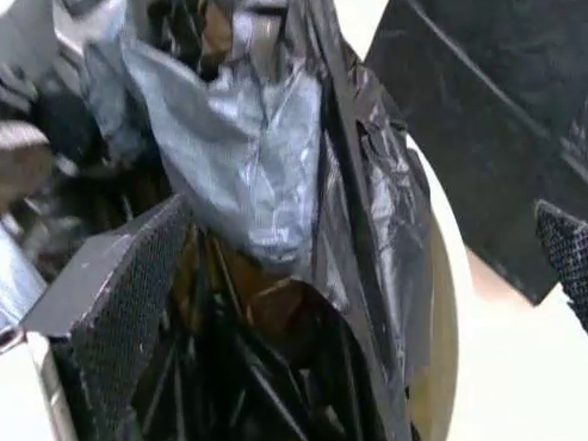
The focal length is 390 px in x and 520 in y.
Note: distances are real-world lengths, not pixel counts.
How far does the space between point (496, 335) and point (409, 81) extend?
0.266m

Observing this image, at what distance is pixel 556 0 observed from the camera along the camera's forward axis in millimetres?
353

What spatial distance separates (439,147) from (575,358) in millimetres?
241

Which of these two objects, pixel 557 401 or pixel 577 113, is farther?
pixel 557 401

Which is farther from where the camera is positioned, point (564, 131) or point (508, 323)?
point (508, 323)

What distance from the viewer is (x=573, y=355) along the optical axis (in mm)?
435

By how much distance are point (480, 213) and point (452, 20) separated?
16.6cm

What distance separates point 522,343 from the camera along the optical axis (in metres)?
0.467

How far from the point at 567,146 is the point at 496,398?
26.4 centimetres

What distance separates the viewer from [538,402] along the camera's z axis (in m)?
0.470

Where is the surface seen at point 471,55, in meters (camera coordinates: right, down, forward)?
(0.195, -0.136, 0.411)

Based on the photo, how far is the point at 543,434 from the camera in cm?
47.3

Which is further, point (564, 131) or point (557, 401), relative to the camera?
point (557, 401)

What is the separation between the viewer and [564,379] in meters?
0.445

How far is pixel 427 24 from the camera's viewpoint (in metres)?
0.436

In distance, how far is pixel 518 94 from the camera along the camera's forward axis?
0.389 metres

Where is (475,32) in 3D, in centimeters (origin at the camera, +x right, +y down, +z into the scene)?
(19.7, -15.3, 40.4)
